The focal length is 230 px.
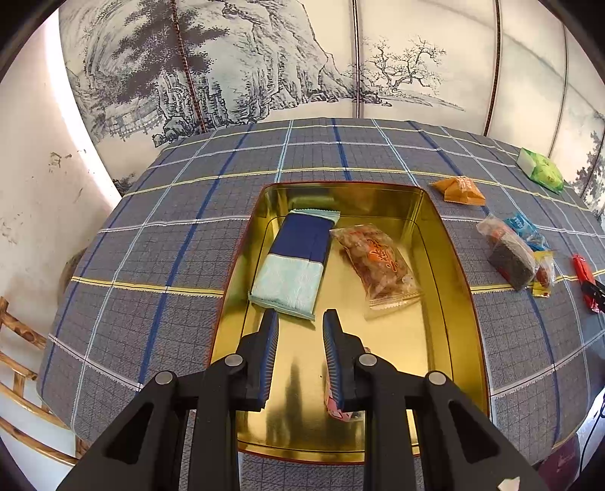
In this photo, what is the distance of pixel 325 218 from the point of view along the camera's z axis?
0.245 m

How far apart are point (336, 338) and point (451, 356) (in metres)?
0.130

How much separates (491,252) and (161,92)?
88.0cm

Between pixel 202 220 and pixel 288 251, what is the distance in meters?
0.148

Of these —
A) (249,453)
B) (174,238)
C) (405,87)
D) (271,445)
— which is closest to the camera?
(249,453)

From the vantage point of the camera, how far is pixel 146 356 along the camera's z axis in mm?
172

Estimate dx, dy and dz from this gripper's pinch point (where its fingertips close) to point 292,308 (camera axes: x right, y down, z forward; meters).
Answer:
(-0.007, 0.006, 0.051)

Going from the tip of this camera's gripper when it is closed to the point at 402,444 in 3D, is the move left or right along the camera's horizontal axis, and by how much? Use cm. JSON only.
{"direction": "right", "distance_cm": 2.5}

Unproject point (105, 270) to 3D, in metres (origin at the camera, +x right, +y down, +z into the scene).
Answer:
(-0.284, 0.020, 0.249)

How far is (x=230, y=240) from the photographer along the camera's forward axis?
260 millimetres

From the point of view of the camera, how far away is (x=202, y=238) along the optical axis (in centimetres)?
26.6

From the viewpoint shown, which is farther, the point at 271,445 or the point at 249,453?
the point at 271,445

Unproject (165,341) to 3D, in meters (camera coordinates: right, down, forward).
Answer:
(-0.128, 0.080, 0.183)

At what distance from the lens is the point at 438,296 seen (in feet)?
0.599

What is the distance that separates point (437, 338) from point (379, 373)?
0.454 feet

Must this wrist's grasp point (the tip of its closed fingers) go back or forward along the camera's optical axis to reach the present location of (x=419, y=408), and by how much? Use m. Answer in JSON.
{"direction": "back", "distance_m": 0.073}

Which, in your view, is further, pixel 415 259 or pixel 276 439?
pixel 415 259

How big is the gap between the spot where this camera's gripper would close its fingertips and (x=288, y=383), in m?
0.069

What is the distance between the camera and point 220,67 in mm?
474

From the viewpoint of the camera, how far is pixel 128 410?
44 mm

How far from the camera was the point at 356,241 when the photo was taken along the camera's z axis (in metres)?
0.213

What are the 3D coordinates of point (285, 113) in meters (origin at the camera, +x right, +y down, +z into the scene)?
(-0.048, -0.439, 0.618)

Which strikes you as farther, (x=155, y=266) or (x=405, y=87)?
(x=405, y=87)

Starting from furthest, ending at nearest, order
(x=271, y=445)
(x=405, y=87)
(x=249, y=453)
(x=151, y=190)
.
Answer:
(x=405, y=87) → (x=151, y=190) → (x=271, y=445) → (x=249, y=453)

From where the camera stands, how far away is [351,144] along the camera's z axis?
0.402 meters

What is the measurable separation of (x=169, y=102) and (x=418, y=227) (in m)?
0.768

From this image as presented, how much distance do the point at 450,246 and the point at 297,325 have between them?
147 millimetres
